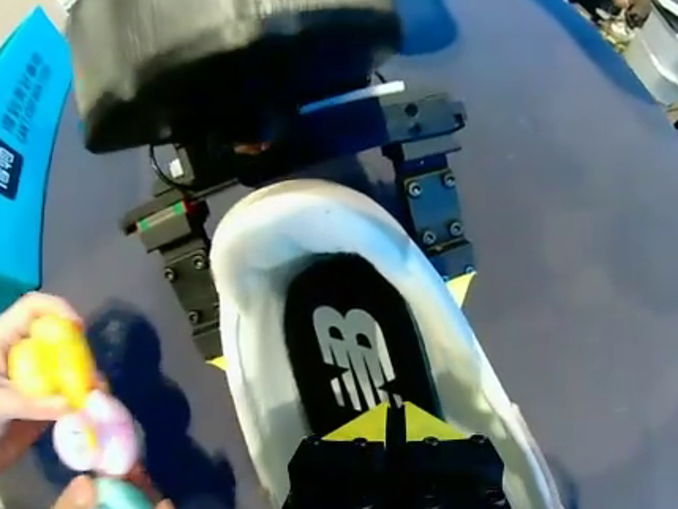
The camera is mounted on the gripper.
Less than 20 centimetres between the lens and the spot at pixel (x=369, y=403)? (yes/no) Yes
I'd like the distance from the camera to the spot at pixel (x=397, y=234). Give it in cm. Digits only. 9.0
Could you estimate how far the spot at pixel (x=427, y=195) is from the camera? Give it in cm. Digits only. 12.2
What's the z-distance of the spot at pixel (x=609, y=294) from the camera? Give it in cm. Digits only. 16.7
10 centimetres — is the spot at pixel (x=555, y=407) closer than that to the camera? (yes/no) No
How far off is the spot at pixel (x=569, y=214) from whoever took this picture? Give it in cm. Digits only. 18.5
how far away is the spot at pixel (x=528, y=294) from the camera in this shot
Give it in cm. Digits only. 17.5
